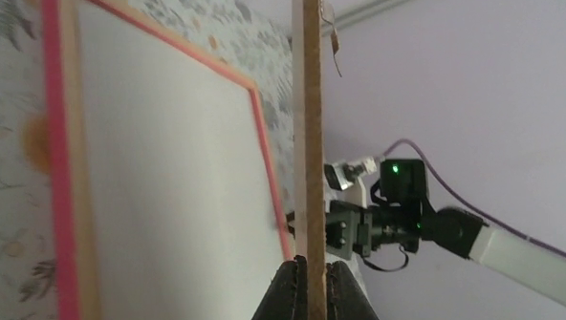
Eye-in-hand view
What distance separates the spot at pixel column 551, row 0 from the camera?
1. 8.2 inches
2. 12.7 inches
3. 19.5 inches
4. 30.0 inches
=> 4. 30.0 inches
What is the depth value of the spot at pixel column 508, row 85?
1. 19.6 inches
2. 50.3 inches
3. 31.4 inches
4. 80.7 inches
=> 3. 31.4 inches
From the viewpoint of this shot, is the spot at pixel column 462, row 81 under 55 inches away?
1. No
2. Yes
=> 2. Yes
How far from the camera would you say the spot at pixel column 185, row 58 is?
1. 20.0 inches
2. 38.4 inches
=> 1. 20.0 inches
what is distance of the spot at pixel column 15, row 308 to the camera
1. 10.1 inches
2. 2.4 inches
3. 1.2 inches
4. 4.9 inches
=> 1. 10.1 inches
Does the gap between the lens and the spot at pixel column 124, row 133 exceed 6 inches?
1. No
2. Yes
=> 2. Yes
